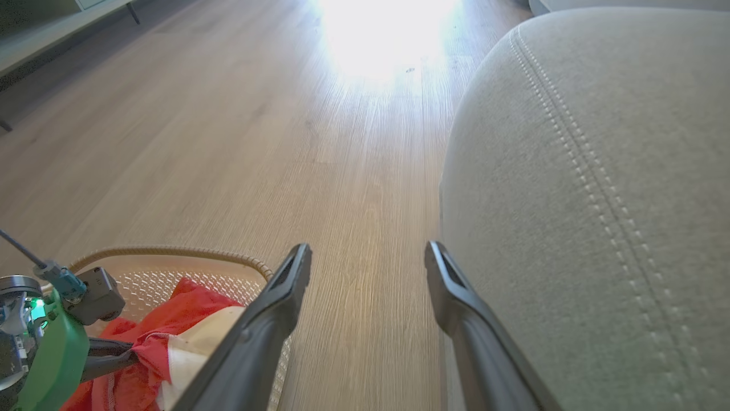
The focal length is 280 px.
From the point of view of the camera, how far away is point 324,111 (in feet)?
2.627

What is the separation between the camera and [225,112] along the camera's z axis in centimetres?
82.4

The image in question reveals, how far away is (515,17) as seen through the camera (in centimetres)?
118.2

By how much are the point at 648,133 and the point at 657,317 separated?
0.309ft

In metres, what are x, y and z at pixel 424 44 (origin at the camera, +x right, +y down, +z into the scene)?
(0.221, -0.606, 1.050)

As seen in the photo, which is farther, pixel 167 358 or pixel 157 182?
pixel 157 182

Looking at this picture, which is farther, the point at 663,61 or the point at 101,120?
the point at 101,120

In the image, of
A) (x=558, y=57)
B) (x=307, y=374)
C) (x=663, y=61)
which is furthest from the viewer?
(x=307, y=374)

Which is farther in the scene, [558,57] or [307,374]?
[307,374]

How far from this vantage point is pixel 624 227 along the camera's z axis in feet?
0.386

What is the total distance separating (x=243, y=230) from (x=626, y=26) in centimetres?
58.8

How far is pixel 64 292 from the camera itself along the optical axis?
0.661 feet

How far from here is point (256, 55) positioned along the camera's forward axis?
1.071 meters

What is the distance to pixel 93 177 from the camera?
2.253 feet

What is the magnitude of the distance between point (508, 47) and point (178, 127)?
33.71 inches

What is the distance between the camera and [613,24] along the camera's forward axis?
0.211 m

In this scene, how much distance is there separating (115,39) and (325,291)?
5.625ft

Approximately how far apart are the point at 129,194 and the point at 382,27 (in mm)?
1097

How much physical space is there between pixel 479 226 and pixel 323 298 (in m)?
0.315

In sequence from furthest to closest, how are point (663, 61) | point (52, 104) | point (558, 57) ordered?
point (52, 104)
point (558, 57)
point (663, 61)

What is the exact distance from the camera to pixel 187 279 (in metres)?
0.347

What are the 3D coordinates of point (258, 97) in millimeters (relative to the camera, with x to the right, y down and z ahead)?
(-330, -334, 865)

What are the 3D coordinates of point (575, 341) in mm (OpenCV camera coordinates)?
(88, 57, 116)
